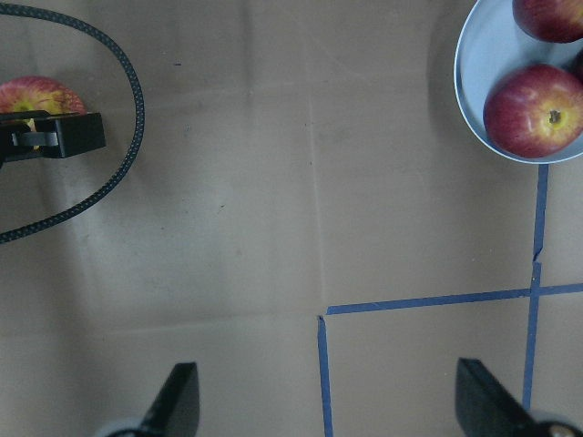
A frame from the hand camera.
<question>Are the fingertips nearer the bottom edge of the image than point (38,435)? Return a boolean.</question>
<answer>false</answer>
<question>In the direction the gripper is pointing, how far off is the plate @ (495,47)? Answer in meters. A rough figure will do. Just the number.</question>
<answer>0.25</answer>
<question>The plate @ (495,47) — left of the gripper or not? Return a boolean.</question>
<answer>false</answer>
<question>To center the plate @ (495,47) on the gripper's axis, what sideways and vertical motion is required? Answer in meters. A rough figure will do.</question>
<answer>right 0.17, then up 0.20</answer>
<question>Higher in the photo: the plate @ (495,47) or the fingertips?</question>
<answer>the plate @ (495,47)</answer>
